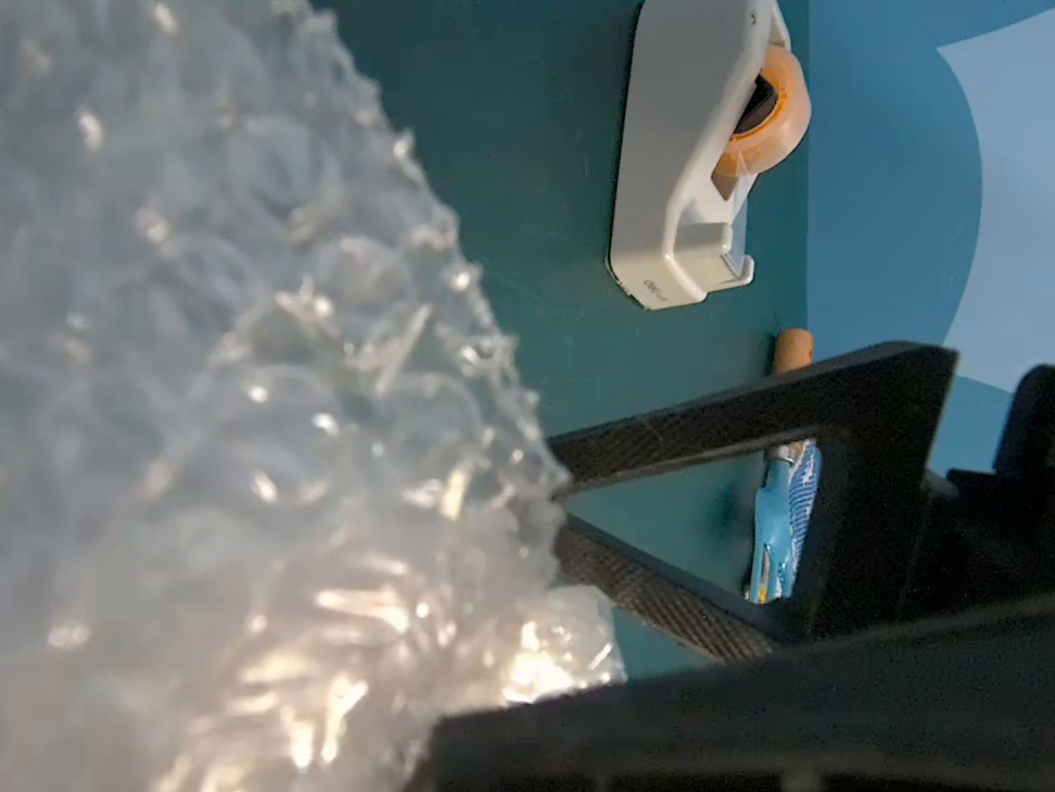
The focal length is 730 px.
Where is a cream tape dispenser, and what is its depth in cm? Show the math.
Position in the image: (702, 141)
Edges: (622, 133), (791, 152)
Span in the image = sqrt((791 - 622)^2 + (152 - 133)^2) = 170 px
Real span: about 6.7 cm
Depth = focal length * real span / span in the image = 730 * 6.7 / 170 = 28.8 cm
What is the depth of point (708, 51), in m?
0.28
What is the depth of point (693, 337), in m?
0.35
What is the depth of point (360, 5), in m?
0.18
